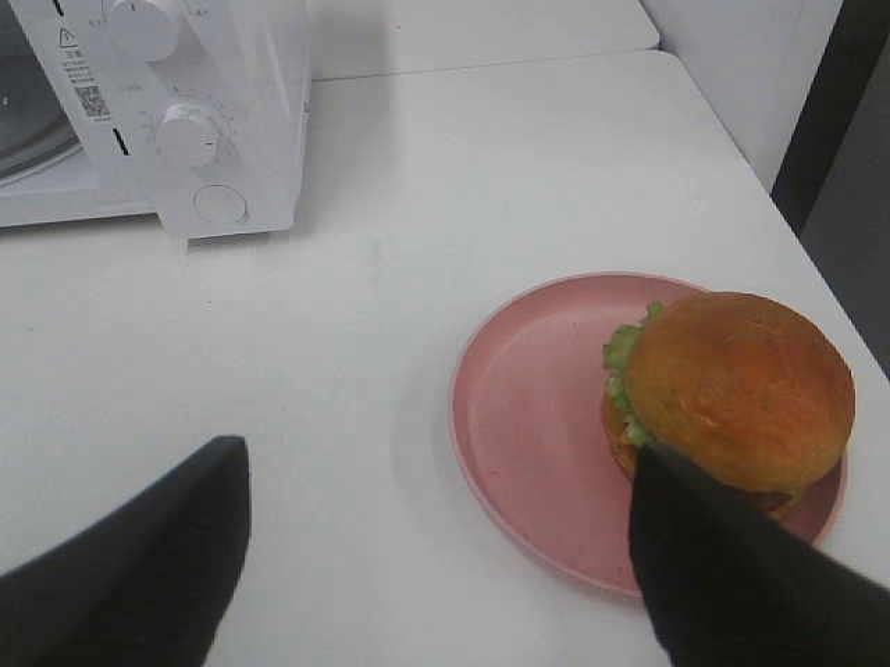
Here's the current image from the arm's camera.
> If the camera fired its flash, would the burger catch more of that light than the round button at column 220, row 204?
Yes.
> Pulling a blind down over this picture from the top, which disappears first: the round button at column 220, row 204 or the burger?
The round button.
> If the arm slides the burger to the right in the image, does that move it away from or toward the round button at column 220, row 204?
Away from.
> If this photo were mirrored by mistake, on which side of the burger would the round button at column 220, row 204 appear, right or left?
Right.
